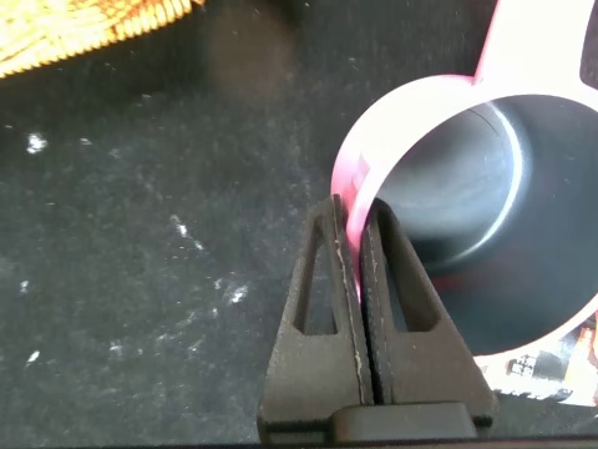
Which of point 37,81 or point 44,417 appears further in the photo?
point 44,417

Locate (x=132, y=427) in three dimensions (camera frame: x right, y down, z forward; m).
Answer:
(-0.069, 0.084, 0.169)

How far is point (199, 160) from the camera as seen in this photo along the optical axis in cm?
15.2

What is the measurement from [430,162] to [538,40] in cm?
6.4

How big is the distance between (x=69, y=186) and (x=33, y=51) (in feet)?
0.145

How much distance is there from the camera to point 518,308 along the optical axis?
13.0 cm

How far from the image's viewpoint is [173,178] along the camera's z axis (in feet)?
0.497

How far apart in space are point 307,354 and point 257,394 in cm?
11.9

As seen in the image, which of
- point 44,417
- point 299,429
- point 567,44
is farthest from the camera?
point 44,417

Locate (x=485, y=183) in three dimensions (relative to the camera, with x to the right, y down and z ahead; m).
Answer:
(0.071, -0.015, 0.150)

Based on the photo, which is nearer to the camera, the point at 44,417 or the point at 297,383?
the point at 297,383

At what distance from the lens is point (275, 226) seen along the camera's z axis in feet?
0.538

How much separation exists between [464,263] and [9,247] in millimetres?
167

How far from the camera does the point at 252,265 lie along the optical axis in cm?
16.5

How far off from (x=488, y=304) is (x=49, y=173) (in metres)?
0.159

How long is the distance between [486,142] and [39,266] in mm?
169

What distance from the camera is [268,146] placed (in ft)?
0.514

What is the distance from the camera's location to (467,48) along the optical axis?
0.166 meters

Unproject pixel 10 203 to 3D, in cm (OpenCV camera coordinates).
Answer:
(-10.0, -0.7, 14.2)

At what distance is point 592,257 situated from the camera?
0.392 feet

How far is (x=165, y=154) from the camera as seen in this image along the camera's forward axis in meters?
0.149

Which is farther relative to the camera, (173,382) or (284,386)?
(173,382)

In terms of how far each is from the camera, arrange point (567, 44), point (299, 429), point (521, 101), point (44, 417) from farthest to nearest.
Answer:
point (44, 417) > point (521, 101) > point (567, 44) > point (299, 429)
